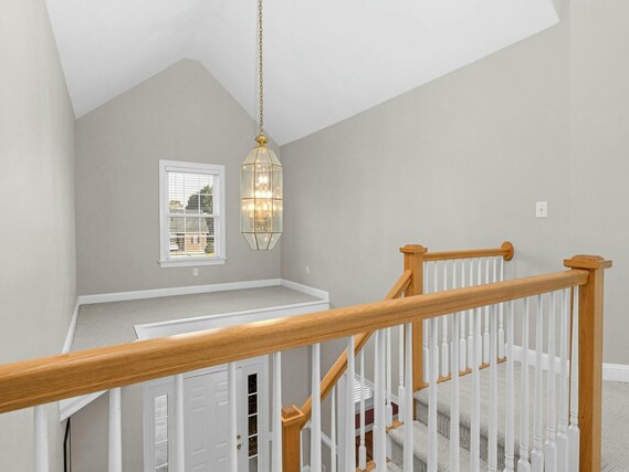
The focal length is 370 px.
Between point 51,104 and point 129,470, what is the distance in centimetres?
362

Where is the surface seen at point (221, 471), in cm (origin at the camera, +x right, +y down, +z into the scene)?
(-101, 256, 405)

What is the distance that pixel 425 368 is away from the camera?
2.77m

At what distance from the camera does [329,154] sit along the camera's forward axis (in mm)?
5274

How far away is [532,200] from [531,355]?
1172 mm

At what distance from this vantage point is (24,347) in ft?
5.72

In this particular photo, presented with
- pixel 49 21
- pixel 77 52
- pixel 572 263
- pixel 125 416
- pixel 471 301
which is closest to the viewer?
pixel 471 301

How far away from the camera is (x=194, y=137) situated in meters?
5.76

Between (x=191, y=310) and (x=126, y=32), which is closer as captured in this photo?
(x=126, y=32)

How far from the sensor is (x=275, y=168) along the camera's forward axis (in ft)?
10.6

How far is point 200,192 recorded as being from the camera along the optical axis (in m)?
5.93

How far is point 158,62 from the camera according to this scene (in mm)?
4997

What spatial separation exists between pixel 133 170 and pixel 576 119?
205 inches

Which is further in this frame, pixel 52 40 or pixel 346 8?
pixel 346 8

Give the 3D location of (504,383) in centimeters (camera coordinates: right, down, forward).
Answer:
(129, 100, 255)

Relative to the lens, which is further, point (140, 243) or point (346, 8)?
point (140, 243)

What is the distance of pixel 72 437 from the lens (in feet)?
12.3

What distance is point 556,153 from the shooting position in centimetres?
273

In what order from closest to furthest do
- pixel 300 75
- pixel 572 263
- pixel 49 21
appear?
pixel 572 263
pixel 49 21
pixel 300 75

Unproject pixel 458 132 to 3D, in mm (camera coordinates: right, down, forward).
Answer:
(1310, -948, 3433)

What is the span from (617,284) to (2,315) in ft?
11.2

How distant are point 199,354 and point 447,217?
10.6 ft

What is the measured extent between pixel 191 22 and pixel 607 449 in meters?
5.34
